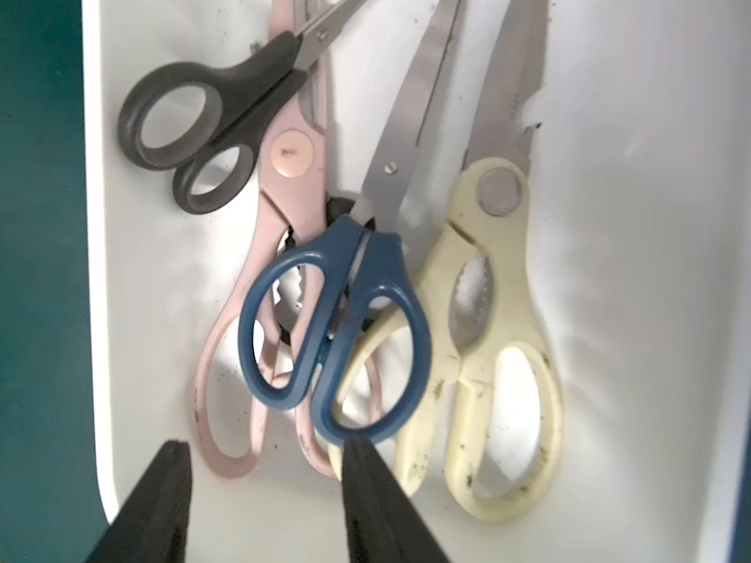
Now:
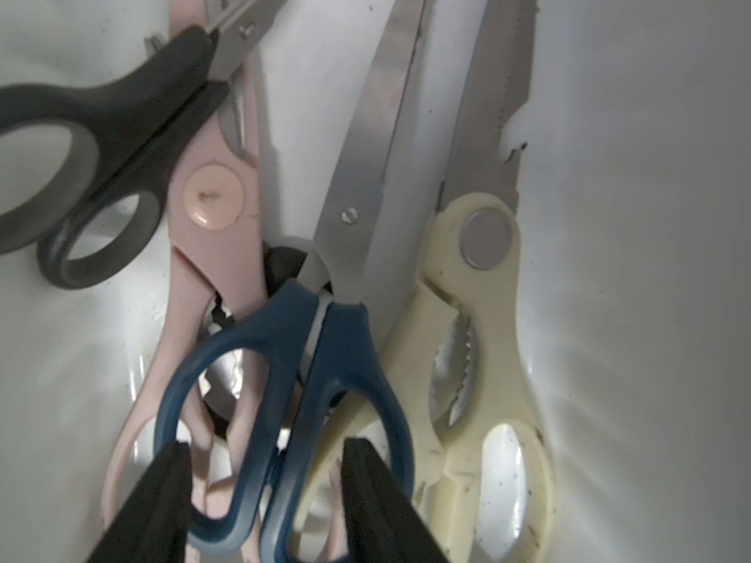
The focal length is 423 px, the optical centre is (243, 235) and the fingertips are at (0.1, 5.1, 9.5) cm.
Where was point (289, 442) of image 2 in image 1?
[335, 336]
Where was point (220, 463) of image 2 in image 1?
[283, 361]
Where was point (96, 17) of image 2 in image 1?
[217, 31]
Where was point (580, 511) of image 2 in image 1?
[582, 431]
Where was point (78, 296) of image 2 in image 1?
[192, 222]
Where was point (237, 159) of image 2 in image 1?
[310, 128]
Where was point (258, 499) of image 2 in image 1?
[310, 375]
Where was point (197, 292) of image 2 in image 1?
[276, 224]
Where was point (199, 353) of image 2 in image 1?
[273, 266]
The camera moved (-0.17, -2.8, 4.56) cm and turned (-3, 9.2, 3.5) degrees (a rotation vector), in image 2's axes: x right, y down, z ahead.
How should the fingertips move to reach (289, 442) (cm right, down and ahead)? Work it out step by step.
Match in image 1: (335, 336)
Lens distortion: small
Without the rotation = (335, 336) rotated by (3, -9.2, -3.5) degrees = (270, 307)
Disparity in y = 307 - 442 = -135 px
Pixels from centre = 307 - 235 = 72 px
Depth = (focal length * move down - pixels from centre * move ahead) / disparity = (423 * (-2.8) - 72 * 4.56) / (-135) = (-1184.4 - 328.32) / (-135) = -1512.72 / (-135) = 11.2 cm
Right of the camera ~ 1.2 cm
Down from the camera ~ 5.1 cm
From the fingertips = (right, down, depth) - fingertips = (1.2, 5.1, 11.2) - (0.1, 5.1, 9.5) = (1.1, 0.0, 1.7) cm
Between the fingers? maybe
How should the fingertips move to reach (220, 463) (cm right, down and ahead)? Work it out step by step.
Match in image 1: (283, 361)
Lens distortion: small
Without the rotation = (283, 361) rotated by (3, -9.2, -3.5) degrees = (222, 336)
Disparity in y = 336 - 463 = -127 px
Pixels from centre = 336 - 235 = 101 px
Depth = (focal length * move down - pixels from centre * move ahead) / disparity = (423 * (-2.8) - 101 * 4.56) / (-127) = (-1184.4 - 460.56) / (-127) = -1644.96 / (-127) = 13.0 cm
Right of the camera ~ -0.7 cm
Down from the camera ~ 6.6 cm
From the fingertips = (right, down, depth) - fingertips = (-0.7, 6.6, 13.0) - (0.1, 5.1, 9.5) = (-0.8, 1.5, 3.5) cm
Between the fingers? no
